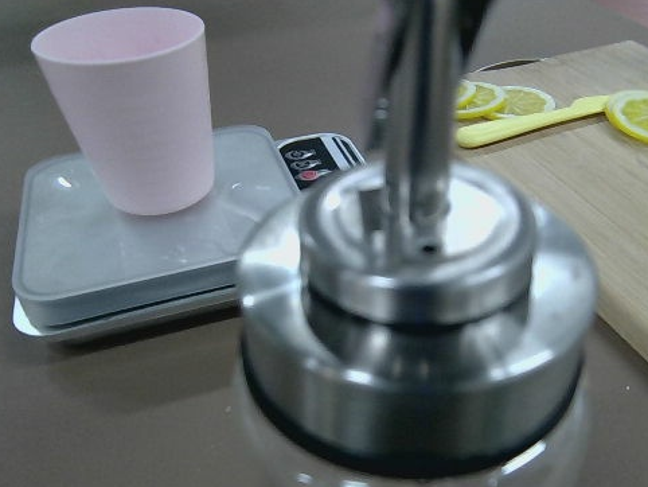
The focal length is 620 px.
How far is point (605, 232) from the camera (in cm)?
34.4
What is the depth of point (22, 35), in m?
0.658
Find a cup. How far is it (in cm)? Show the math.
Location: (125, 70)
Edges: (65, 117), (208, 105)
Apparent size = √((208 - 65)² + (117 - 105)²) = 144 px
Physical size ≈ 6.5 cm
Distance from the camera = focal length · physical size / apparent size = 620 · 6.5 / 144 = 28.0 cm
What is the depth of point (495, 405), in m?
0.117
